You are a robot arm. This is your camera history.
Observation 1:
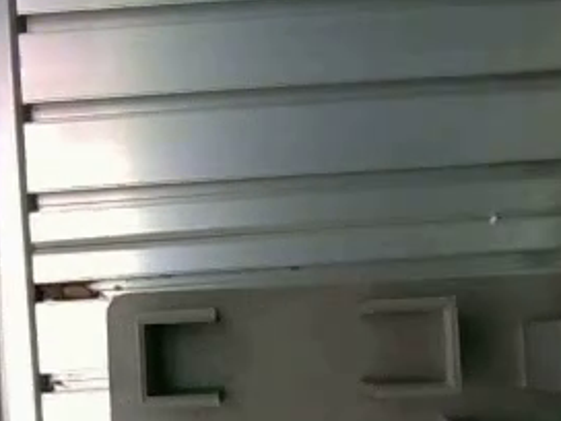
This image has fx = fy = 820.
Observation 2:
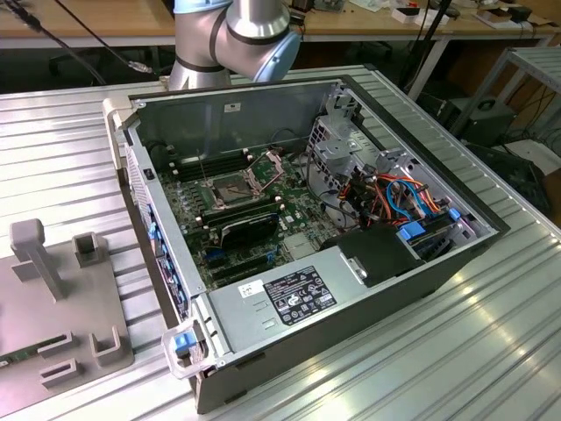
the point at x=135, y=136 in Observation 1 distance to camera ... 36.6 centimetres
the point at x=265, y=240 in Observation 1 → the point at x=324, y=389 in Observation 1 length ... 7.0 centimetres
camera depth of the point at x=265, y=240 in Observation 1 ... 36.4 centimetres
